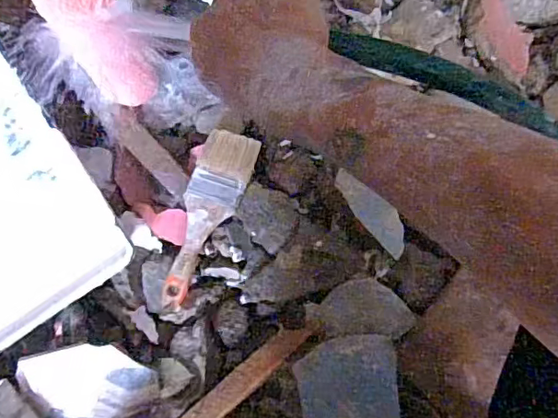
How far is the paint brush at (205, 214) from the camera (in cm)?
56.4
